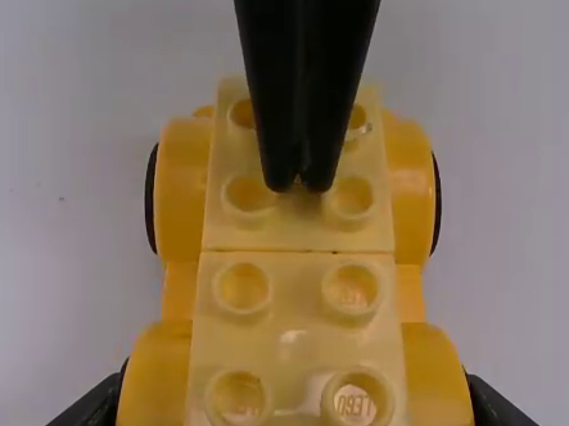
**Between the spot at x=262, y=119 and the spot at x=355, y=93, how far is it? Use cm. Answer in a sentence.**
The segment joining the spot at x=355, y=93 and the spot at x=262, y=119 has a length of 1.3 centimeters.

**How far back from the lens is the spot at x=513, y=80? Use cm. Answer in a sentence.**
Relative to the camera, the spot at x=513, y=80 sits at a depth of 15.6 centimeters.

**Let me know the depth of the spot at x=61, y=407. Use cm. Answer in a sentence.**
The camera depth at the spot at x=61, y=407 is 10.5 centimeters.

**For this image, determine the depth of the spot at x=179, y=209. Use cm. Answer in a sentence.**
The camera is separated from the spot at x=179, y=209 by 9.5 centimeters.

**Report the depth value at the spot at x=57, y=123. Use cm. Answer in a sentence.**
The picture puts the spot at x=57, y=123 at a depth of 14.3 centimeters.

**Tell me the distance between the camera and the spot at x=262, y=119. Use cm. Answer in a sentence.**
From the lens, the spot at x=262, y=119 is about 7.0 centimeters away.

